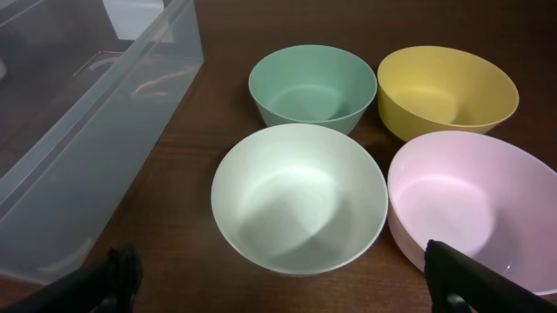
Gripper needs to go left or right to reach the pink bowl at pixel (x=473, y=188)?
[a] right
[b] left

a

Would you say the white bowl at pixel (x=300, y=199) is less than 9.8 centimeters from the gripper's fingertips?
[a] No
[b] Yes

a

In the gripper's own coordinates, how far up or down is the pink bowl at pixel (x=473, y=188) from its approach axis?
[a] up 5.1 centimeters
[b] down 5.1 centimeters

b

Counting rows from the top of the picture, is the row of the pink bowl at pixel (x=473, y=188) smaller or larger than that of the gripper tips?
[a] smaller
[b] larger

a

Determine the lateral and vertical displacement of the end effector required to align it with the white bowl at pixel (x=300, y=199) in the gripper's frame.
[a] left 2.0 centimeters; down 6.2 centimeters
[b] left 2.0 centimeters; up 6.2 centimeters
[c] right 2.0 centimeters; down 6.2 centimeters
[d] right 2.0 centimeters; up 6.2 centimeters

c

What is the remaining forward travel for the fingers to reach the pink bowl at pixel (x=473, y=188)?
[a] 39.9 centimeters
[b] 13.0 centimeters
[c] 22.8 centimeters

b

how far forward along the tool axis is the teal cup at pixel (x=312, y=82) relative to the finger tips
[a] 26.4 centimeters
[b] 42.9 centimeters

a

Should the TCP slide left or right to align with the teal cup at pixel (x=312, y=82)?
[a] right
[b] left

a

